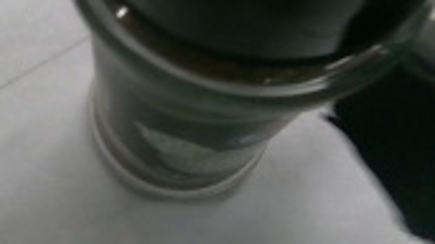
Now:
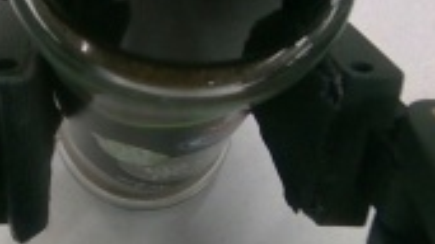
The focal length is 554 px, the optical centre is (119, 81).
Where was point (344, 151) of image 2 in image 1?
on the gripper
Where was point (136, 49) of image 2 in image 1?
on the gripper
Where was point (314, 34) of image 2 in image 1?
on the gripper
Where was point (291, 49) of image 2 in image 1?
on the gripper
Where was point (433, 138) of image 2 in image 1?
on the gripper
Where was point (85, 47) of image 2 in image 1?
on the gripper
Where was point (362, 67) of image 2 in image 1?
on the gripper
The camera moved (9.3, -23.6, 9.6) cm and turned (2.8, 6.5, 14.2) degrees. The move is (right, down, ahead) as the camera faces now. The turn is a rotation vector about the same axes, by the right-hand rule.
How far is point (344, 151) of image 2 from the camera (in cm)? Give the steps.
Match in image 1: it moves with the camera, so can't triangulate
Depth ≈ 6.3 cm
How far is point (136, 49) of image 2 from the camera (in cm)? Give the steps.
Match in image 1: it moves with the camera, so can't triangulate
Depth ≈ 5.1 cm
